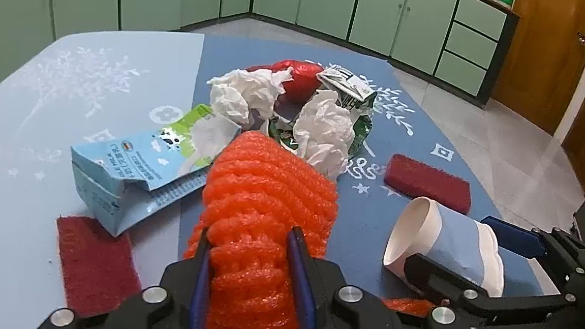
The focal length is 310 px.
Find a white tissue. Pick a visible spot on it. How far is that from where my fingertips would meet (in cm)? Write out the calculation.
Where the fingertips would meet: at (250, 236), depth ~ 13.1 cm
White tissue: at (322, 129), depth ~ 22.2 cm
Forward = object depth - fingertip depth = 22.2 - 13.1 = 9.1 cm
Right of the fingertips ~ 5.2 cm
Down from the fingertips ~ -5.3 cm
Straight-line distance = sqrt(forward**2 + right**2 + down**2) = sqrt(9.1**2 + 5.2**2 + (-5.3)**2) = 11.7 cm
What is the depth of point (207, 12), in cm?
214.4
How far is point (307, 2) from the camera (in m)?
2.255
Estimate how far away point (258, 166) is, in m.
0.122
